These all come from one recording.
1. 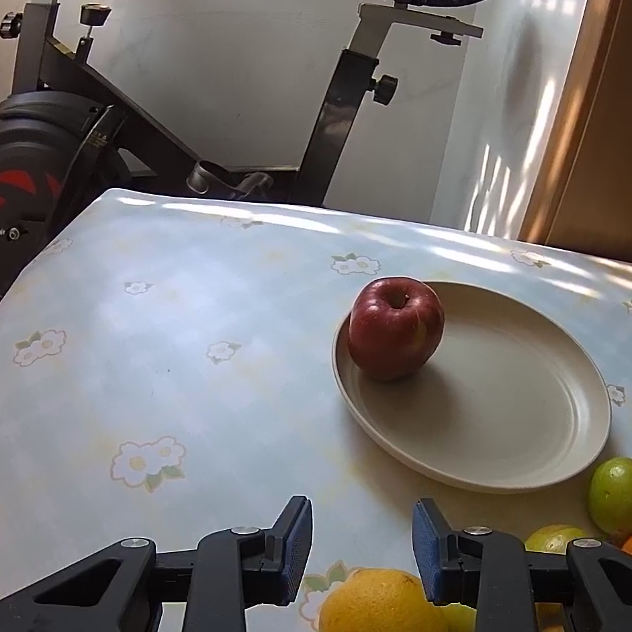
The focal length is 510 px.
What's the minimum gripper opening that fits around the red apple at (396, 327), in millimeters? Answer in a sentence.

It's about 59 mm across.

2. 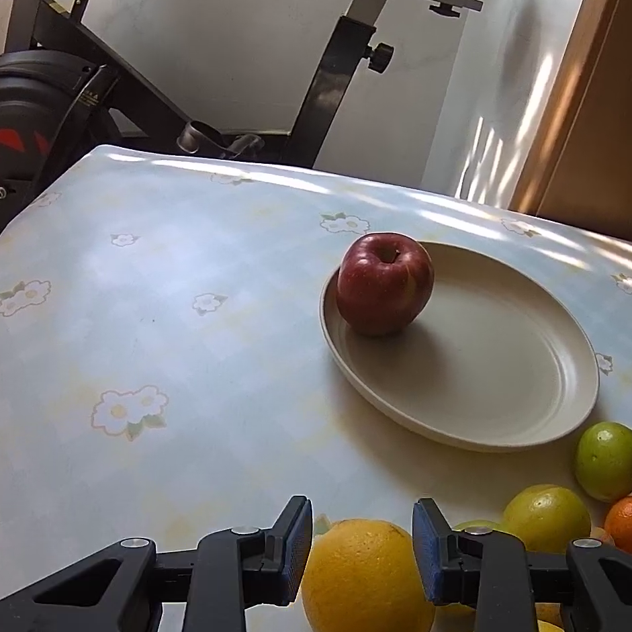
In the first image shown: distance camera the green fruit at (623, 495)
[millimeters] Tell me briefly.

Somewhere near 258 mm.

